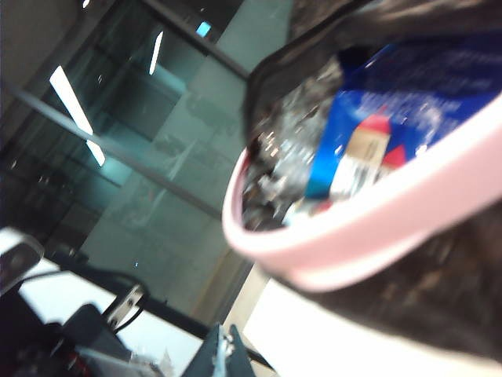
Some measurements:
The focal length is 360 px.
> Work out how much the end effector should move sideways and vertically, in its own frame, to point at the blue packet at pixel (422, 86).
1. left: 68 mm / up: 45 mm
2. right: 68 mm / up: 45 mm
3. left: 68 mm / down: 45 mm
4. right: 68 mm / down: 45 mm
2
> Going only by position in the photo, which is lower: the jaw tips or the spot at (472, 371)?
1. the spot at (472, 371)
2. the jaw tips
1
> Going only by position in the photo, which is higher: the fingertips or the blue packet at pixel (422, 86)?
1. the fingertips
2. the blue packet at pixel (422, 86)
2
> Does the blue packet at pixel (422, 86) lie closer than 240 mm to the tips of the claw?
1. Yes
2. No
1
